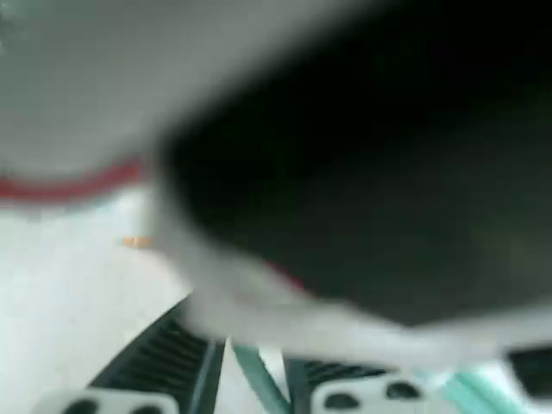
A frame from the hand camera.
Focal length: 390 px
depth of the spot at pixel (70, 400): 0.071 metres
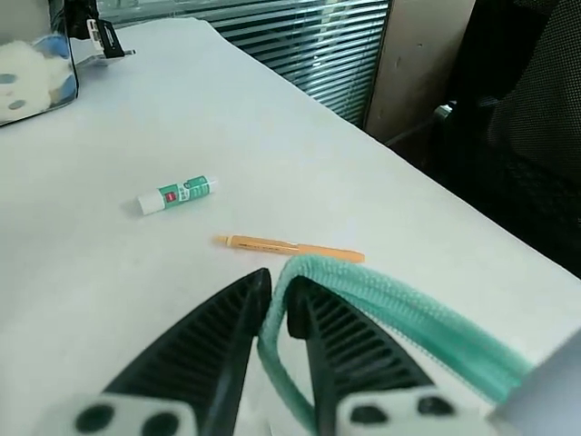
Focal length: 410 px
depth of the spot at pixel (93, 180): 0.311 metres
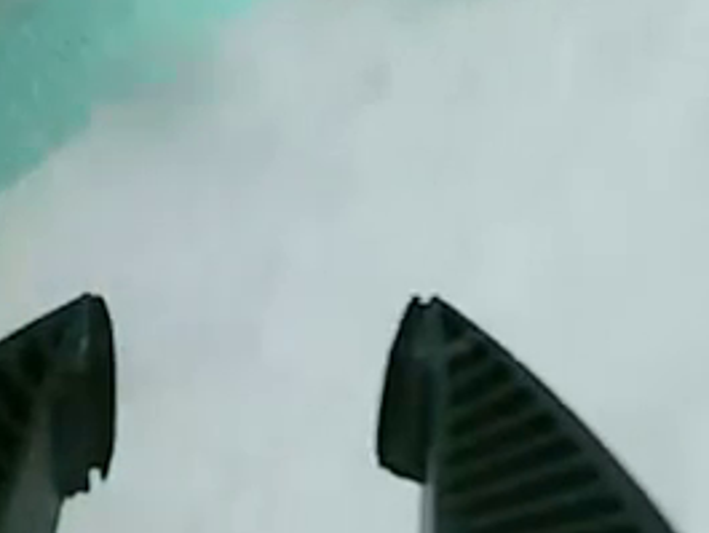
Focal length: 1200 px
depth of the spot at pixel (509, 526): 0.101 metres
